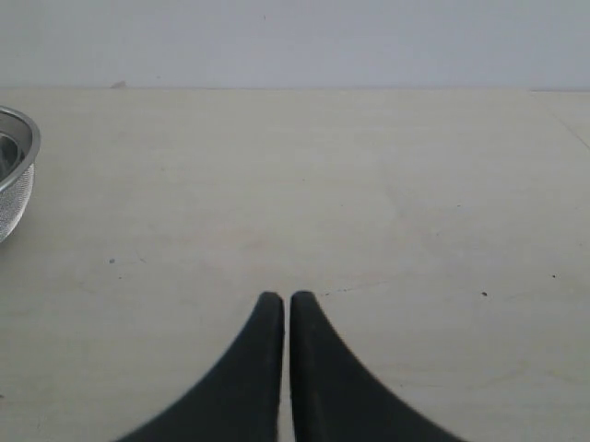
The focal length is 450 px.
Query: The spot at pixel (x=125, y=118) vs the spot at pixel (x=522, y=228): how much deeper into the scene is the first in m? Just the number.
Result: 0.175
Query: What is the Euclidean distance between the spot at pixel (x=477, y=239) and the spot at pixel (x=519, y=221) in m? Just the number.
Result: 0.053
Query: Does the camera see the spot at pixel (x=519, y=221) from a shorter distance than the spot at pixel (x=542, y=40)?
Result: Yes.
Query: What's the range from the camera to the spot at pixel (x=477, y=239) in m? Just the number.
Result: 0.392
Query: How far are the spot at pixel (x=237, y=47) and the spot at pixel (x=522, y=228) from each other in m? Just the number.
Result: 0.428
